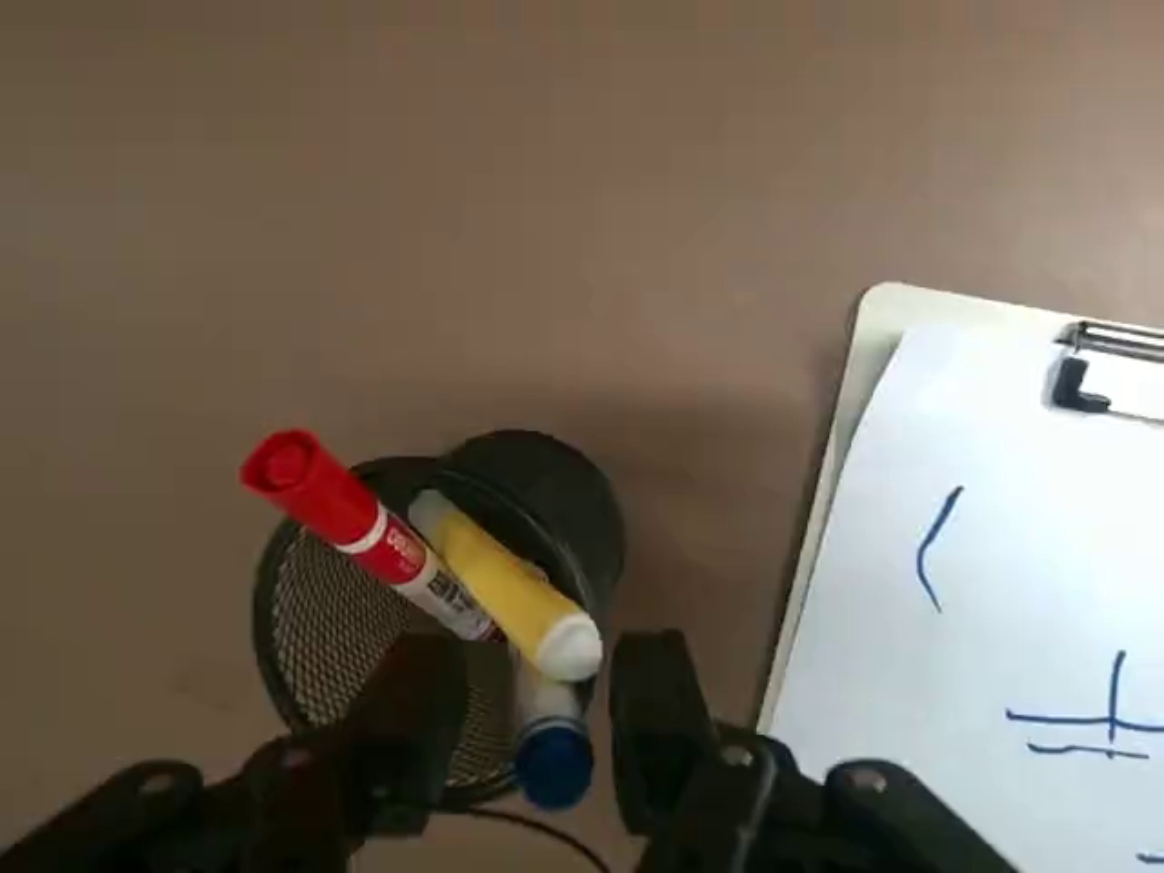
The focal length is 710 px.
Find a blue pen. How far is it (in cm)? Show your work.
Pixel: (551, 755)
Opposite edges: (552, 681), (556, 810)
Span in the image = √((556 - 552)² + (810 - 681)²) = 129 px
Actual span ≈ 2.4 cm
Depth = focal length × actual span / span in the image = 710 × 2.4 / 129 = 13.2 cm
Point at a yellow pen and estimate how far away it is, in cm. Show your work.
Pixel: (501, 592)
Opposite edges: (489, 616), (538, 567)
Span in the image = √((538 - 489)² + (616 - 567)²) = 69 px
Actual span ≈ 1.6 cm
Depth = focal length × actual span / span in the image = 710 × 1.6 / 69 = 16.5 cm
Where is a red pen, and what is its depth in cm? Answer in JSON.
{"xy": [348, 517], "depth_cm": 15.5}
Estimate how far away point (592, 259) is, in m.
0.250
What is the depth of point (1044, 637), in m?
0.238
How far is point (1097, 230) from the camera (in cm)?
22.3
